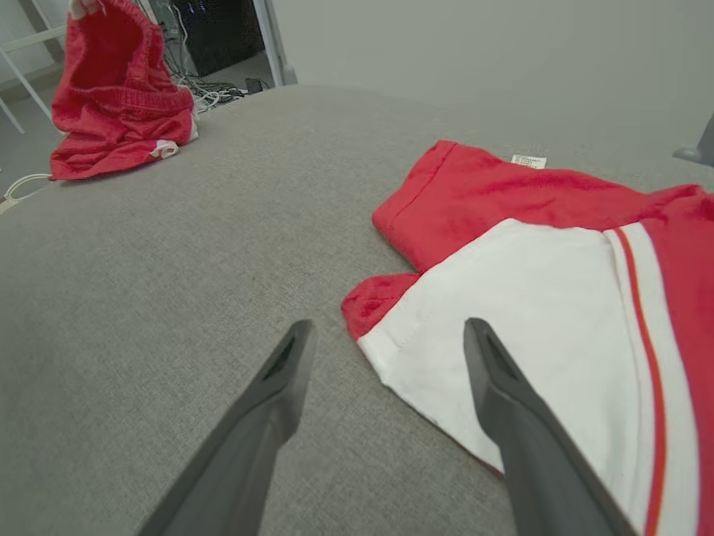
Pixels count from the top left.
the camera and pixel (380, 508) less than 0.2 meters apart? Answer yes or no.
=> Yes.
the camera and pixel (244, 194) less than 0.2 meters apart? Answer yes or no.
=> No.
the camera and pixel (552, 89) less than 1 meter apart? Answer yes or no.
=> Yes.
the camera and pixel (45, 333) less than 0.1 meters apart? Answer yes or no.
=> No.
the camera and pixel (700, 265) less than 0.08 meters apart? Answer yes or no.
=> No.
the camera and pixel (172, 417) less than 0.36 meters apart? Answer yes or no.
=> Yes.
